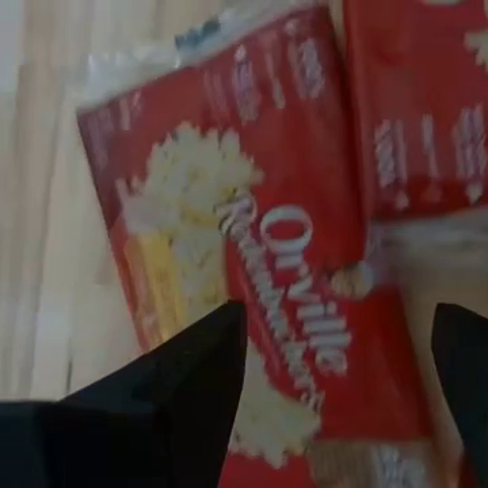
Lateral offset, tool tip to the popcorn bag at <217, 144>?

3.8 cm left

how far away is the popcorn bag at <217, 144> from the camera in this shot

13.7 cm

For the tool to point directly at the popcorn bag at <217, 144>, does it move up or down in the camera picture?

Up

